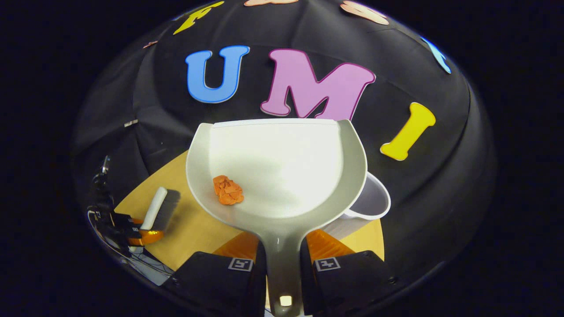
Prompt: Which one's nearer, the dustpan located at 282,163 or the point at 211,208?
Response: point at 211,208

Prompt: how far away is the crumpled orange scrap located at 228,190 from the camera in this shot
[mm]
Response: 142

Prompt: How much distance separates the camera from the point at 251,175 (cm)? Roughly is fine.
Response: 16

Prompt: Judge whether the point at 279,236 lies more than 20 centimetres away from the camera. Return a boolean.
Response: false

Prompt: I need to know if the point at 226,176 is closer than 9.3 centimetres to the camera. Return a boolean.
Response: false

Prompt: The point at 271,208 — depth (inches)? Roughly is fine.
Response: 6

